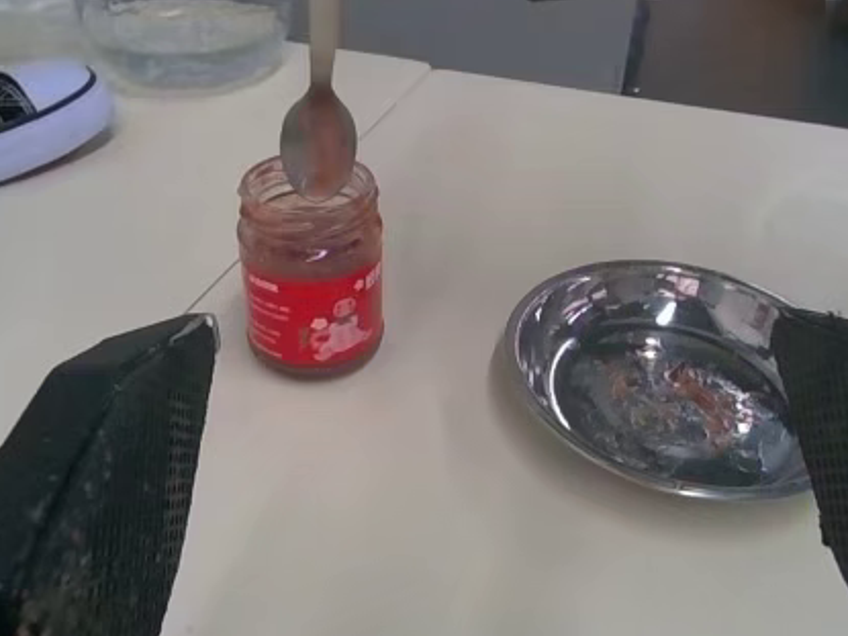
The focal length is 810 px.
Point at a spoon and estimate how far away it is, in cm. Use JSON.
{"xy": [317, 138], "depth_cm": 28.4}
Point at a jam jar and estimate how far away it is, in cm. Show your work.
Position in the image: (309, 252)
Endpoints: (242, 268), (381, 265)
Size in pixels = √((381 - 242)² + (268 - 265)²) = 139 px
True size ≈ 5.3 cm
Depth = focal length · true size / size in pixels = 810 · 5.3 / 139 = 30.9 cm
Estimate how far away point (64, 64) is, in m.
0.49
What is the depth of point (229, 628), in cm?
23.6
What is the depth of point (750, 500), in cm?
25.9
